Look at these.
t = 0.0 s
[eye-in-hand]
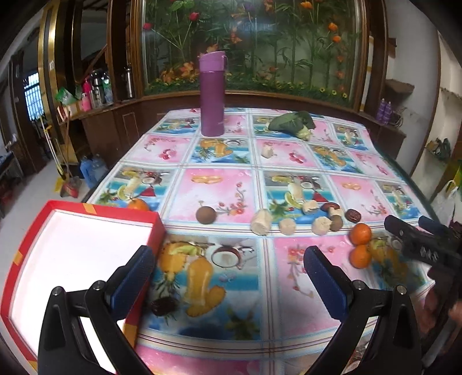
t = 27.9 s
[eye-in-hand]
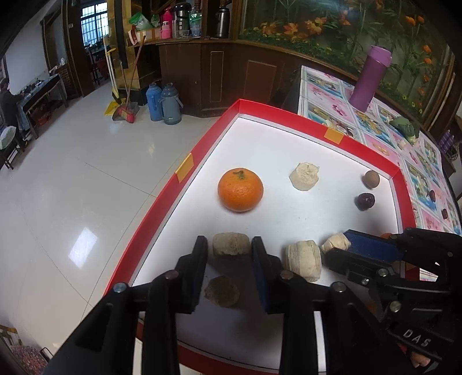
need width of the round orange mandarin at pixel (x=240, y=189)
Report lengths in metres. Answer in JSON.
{"result_m": 0.035}

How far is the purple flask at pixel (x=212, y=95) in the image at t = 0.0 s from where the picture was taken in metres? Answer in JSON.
{"result_m": 0.372}

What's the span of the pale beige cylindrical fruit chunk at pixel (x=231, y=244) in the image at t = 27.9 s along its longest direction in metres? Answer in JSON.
{"result_m": 0.025}

